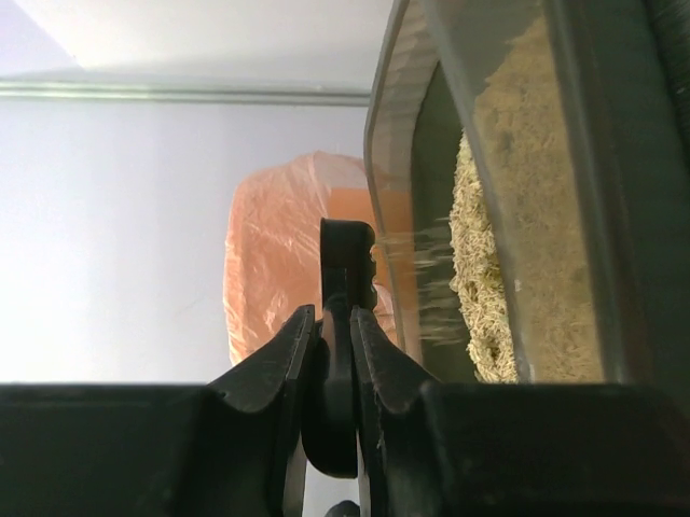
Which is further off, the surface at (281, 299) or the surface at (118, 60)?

It's the surface at (118, 60).

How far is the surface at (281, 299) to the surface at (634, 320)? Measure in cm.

About 31.6 cm apart.

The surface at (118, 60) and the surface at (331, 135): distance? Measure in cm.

Somewhere around 42.5 cm.

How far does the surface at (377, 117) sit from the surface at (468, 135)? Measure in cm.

Roughly 19.2 cm.

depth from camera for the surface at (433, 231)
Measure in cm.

I'd estimate 41.0 cm.

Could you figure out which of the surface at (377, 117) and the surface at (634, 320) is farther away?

The surface at (377, 117) is the more distant one.

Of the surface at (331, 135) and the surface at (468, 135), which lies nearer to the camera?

The surface at (468, 135) is closer.

